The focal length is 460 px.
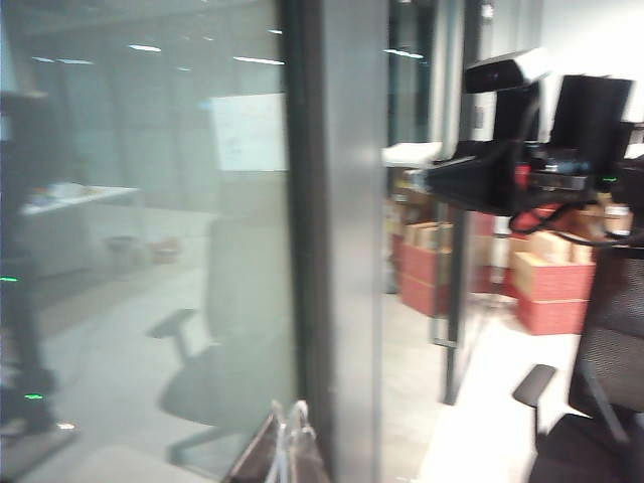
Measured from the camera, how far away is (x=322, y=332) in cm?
85.1

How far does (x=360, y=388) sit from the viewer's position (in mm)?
1012

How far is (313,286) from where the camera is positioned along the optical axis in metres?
0.831

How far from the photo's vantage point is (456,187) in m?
0.378

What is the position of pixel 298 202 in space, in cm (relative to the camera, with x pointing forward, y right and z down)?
(79.6, -5.6, -6.9)

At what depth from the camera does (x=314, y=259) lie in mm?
815

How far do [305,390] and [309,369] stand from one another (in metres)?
0.051

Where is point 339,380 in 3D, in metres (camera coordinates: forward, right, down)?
(0.906, 0.018, 0.275)

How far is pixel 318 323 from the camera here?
2.789 ft

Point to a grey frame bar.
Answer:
(347, 243)

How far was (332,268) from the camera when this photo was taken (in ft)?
2.697

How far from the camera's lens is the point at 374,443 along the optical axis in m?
1.136
